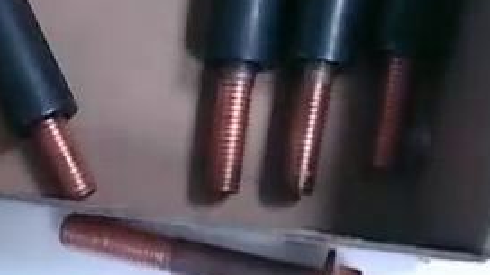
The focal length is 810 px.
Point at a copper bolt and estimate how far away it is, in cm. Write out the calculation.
Position in the image: (399, 69)
Opposite edges: (384, 170), (400, 58)
Apparent span = sqrt((400 - 384)^2 + (170 - 58)^2) = 113 px
Physical span: about 2.6 cm
Distance from the camera = focal length * physical span / apparent span = 810 * 2.6 / 113 = 18.6 cm
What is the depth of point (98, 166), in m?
0.204
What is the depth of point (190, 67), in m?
0.202
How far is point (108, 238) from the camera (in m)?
0.197
